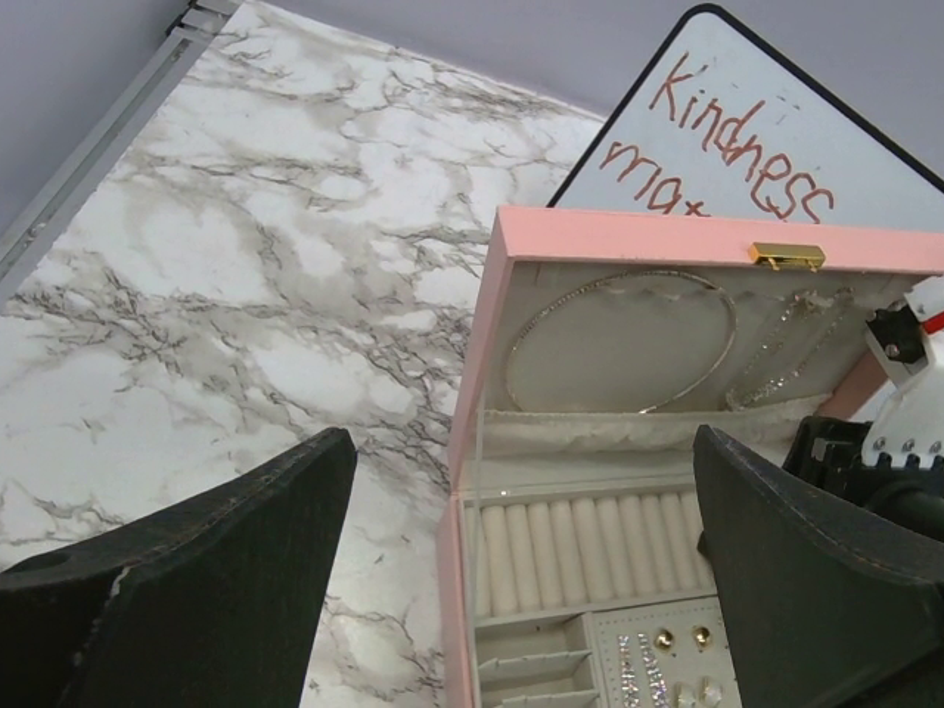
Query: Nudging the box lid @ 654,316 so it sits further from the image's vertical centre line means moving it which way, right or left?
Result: Right
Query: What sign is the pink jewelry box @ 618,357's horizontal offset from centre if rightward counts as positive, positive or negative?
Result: Positive
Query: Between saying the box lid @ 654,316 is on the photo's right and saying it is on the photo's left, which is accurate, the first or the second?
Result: The first
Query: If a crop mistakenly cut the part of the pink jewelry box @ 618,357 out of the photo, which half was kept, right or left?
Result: Left
